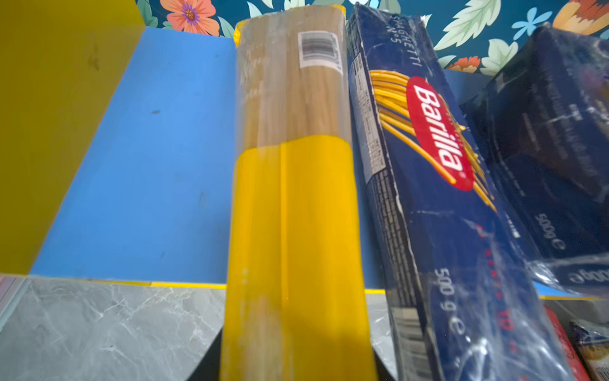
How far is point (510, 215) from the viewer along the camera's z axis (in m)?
0.136

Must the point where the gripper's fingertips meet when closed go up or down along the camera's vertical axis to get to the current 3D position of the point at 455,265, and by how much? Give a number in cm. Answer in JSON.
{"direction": "up", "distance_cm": 2.1}

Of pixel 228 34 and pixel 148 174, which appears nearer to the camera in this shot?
pixel 148 174

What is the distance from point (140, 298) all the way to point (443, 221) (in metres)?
0.292

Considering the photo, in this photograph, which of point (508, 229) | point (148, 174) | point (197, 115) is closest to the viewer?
point (508, 229)

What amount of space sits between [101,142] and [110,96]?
0.126ft

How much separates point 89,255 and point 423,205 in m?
0.182

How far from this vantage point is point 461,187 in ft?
0.361

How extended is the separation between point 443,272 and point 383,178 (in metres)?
0.052

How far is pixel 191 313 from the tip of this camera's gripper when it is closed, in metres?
0.195

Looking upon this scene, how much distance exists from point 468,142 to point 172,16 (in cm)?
41.6

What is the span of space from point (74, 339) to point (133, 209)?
7.85 inches

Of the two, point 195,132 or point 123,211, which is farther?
point 195,132

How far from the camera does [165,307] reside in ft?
0.772

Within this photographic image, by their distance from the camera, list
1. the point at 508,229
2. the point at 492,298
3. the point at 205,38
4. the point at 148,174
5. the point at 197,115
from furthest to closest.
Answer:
the point at 205,38 → the point at 197,115 → the point at 148,174 → the point at 508,229 → the point at 492,298

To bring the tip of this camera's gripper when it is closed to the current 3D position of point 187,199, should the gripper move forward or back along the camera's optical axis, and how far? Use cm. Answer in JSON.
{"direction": "forward", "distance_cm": 4.2}

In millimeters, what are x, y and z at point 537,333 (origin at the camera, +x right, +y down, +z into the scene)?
(101, 54, 88)

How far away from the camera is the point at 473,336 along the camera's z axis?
0.083 m

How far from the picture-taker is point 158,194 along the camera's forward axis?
13.6 centimetres

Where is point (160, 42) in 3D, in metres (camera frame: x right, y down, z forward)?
(-0.116, -0.123, 0.186)

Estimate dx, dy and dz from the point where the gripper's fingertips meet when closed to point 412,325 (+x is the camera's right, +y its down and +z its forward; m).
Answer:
(0.056, 0.006, 0.003)

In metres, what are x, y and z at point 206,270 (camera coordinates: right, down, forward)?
(-0.049, 0.042, 0.122)

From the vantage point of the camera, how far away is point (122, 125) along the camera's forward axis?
15.2 centimetres

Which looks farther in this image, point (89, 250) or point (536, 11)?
point (536, 11)

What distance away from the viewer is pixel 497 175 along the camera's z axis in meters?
0.142

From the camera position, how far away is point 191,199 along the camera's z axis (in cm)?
13.7

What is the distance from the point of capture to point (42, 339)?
21.3 cm
